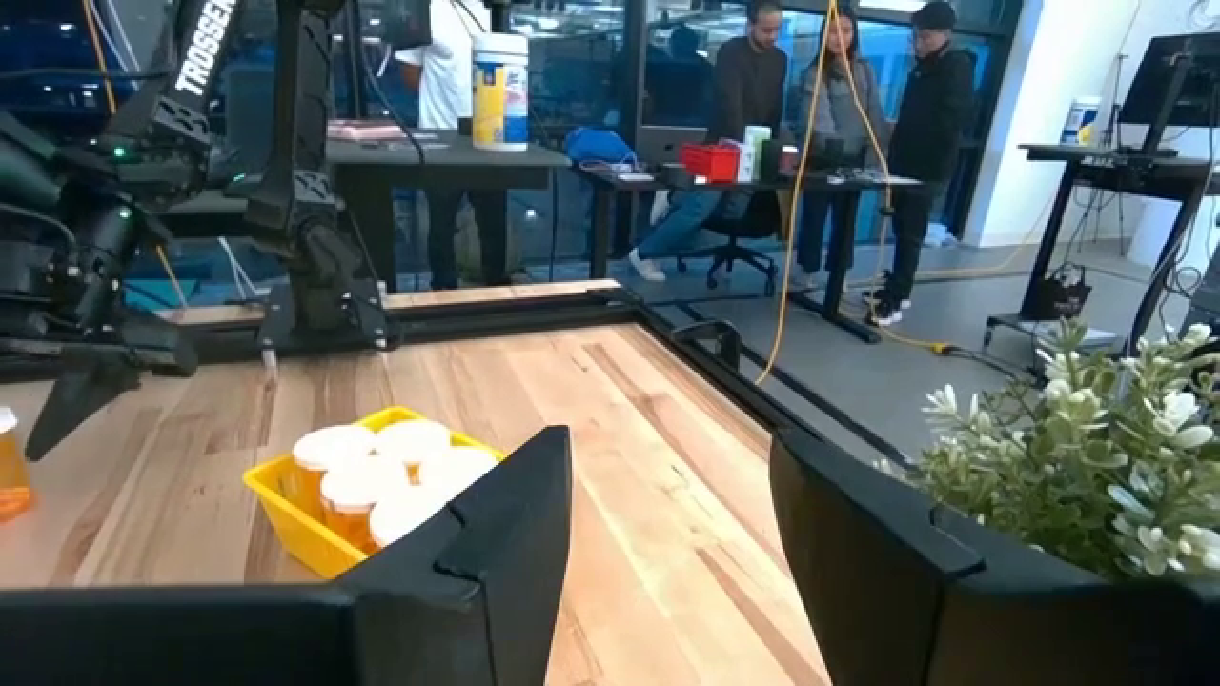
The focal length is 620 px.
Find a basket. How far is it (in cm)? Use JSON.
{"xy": [710, 161], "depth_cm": 271.9}
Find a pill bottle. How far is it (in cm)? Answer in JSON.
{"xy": [336, 444], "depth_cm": 37.4}
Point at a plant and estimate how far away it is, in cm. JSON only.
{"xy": [1077, 464], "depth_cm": 16.0}
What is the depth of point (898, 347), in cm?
310.6
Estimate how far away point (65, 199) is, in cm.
45.2
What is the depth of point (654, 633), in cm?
34.2
